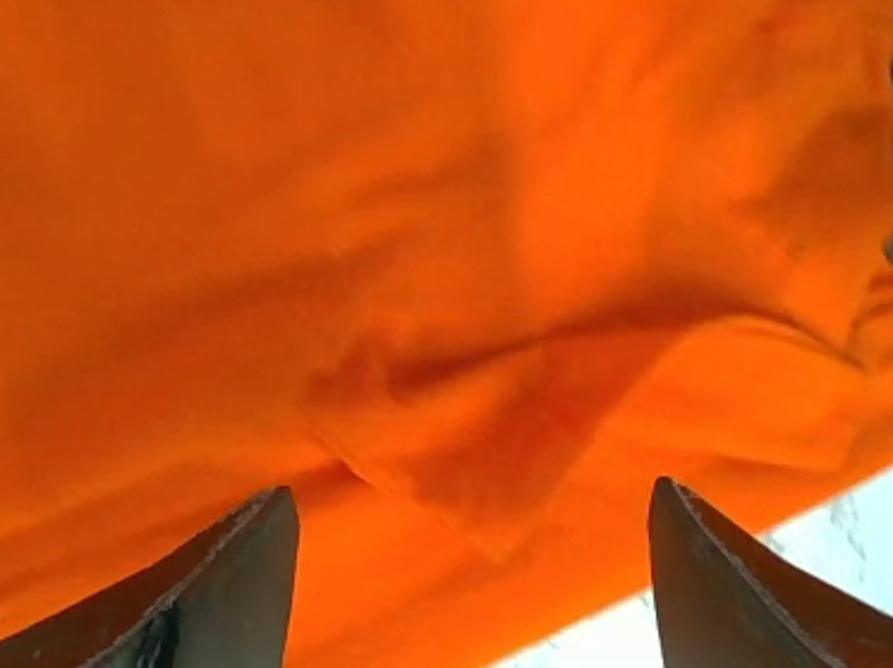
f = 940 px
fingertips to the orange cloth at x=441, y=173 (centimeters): 9.0
